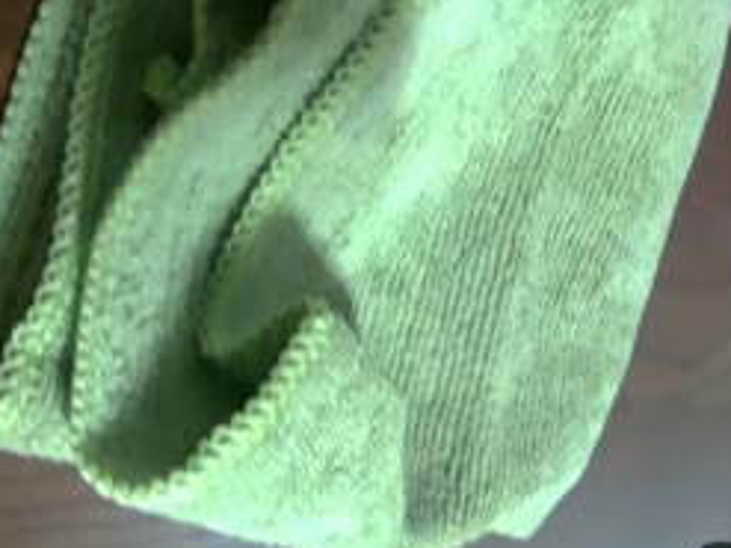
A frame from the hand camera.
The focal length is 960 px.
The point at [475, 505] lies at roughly 7.0 inches from the camera.
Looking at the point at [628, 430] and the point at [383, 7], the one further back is the point at [628, 430].
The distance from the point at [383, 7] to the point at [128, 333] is 2.1 inches.
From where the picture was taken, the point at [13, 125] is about 5.0 inches away.
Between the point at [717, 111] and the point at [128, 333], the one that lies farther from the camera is the point at [717, 111].
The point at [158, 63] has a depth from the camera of 5.2 inches.
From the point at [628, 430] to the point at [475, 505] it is 9.7 inches.
